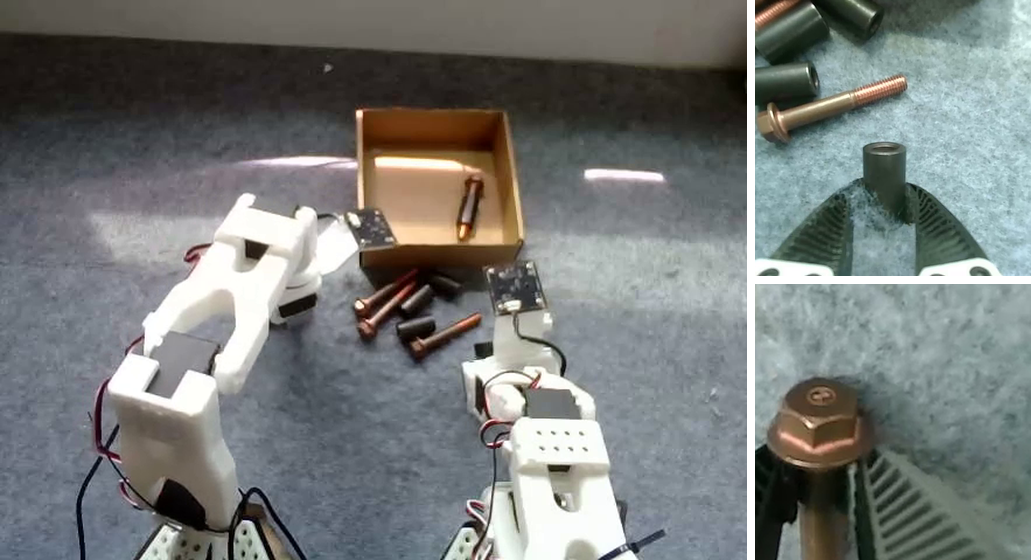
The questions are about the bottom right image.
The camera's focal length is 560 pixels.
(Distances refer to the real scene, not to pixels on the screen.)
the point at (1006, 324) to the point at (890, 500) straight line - 4.0 centimetres
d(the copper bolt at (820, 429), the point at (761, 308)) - 2.5 centimetres
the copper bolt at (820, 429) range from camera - 10.1 centimetres
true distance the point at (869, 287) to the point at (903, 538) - 4.4 centimetres
